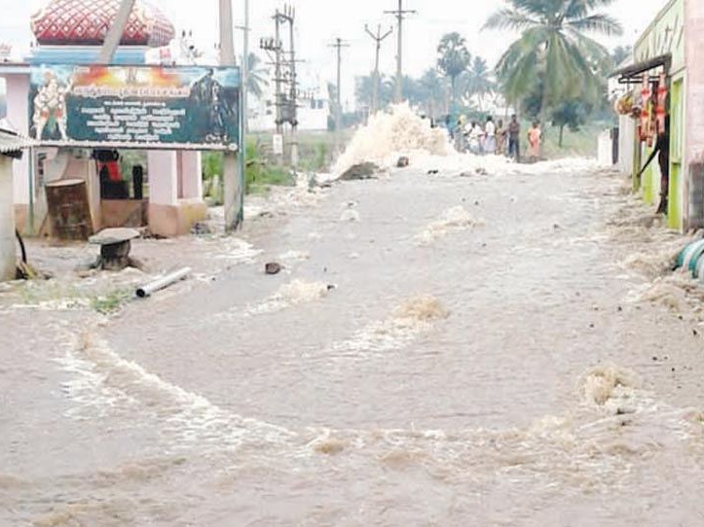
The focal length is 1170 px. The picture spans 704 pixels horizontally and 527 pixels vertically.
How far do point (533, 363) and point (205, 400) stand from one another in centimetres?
274

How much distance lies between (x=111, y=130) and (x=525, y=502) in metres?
14.1

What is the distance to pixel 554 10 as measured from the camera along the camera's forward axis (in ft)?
154

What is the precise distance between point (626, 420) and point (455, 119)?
49904mm

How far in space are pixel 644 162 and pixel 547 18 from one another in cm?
2714

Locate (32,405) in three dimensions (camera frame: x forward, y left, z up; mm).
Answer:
(8544, 2335, -1043)

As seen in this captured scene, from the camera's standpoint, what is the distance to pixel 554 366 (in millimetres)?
9382

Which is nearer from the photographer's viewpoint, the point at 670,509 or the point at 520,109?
the point at 670,509

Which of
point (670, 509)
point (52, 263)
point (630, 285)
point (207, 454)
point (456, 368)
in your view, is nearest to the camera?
point (670, 509)

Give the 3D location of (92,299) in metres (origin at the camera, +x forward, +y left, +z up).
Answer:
(13.17, 2.92, -0.41)

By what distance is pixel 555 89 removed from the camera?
46.6 meters

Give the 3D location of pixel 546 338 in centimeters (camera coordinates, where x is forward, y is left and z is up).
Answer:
(1036, -173, -67)

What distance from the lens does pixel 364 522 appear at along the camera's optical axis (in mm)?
5886

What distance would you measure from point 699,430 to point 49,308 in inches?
306

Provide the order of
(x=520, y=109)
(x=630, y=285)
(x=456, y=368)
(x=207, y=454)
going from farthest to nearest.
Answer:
(x=520, y=109)
(x=630, y=285)
(x=456, y=368)
(x=207, y=454)

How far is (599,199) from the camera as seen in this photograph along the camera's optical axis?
22.8 metres

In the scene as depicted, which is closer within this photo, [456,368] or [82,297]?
[456,368]

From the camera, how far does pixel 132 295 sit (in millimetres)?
13561

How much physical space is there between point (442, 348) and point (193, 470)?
12.7 ft

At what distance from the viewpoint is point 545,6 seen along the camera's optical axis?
47.1 m

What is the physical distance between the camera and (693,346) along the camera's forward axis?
9.77 meters

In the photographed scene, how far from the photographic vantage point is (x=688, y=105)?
49.2ft

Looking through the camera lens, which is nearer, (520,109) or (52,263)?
(52,263)
